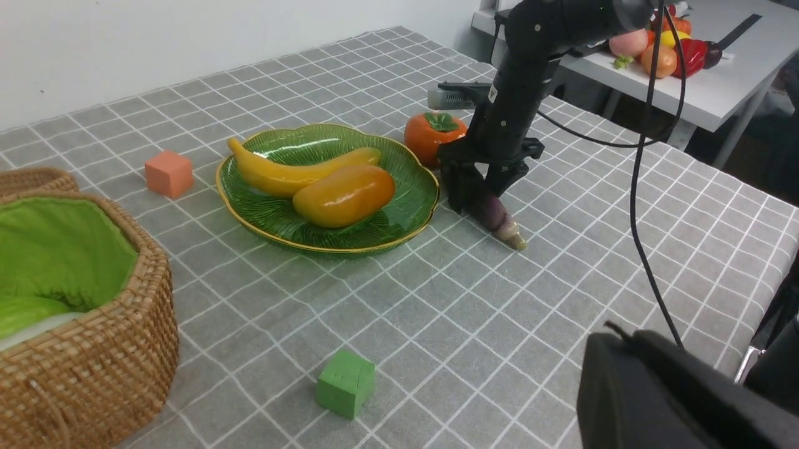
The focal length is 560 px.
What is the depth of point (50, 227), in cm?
43.9
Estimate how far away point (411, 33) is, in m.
1.26
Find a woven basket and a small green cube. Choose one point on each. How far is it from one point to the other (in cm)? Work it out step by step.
Woven basket: at (87, 375), depth ≈ 35.8 cm
Small green cube: at (345, 385), depth ≈ 45.6 cm
Gap in the image plane ≈ 15.7 cm
Depth gap = 45.6 − 35.8 = 9.8 cm
Total distance = √(gap in the image plane² + depth gap²) = √(15.7² + 9.8²) = 18.5 cm
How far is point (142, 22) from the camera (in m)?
0.78
